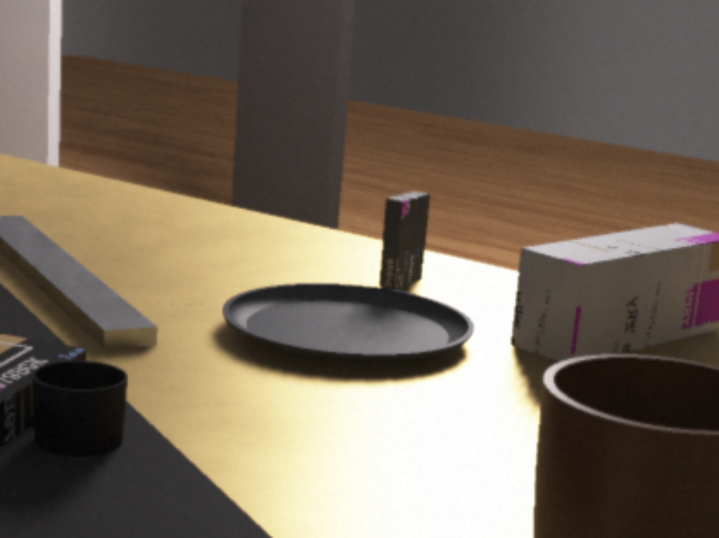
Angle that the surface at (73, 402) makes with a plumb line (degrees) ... 2°
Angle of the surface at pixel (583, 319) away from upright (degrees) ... 1°
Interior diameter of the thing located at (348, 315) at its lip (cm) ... 13 centimetres
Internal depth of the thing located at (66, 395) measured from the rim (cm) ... 3 centimetres
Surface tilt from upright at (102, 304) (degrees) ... 90°
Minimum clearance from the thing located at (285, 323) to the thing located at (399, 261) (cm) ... 4 centimetres
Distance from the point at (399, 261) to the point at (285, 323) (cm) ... 12 centimetres
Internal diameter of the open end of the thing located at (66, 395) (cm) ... 4 centimetres
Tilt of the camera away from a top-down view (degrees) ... 76°
